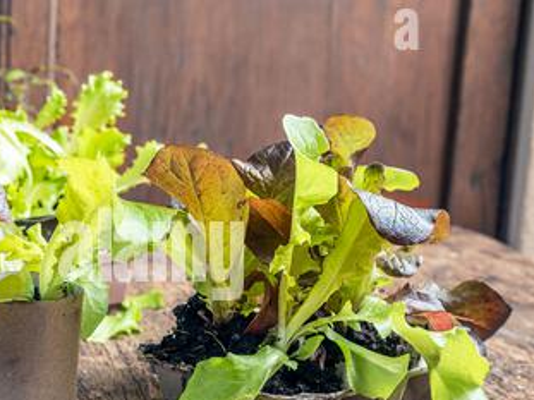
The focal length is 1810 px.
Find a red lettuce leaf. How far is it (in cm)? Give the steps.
Pixel: (457, 308)
Endpoints: (390, 299), (510, 313)
Apparent span = √((510 - 390)² + (313 - 299)²) = 121 px
Physical span ≈ 6.2 cm
Distance from the camera = focal length · physical span / apparent span = 1810 · 6.2 / 121 = 92.7 cm
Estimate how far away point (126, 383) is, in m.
0.976
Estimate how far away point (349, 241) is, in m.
0.833
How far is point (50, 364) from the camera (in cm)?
82.4
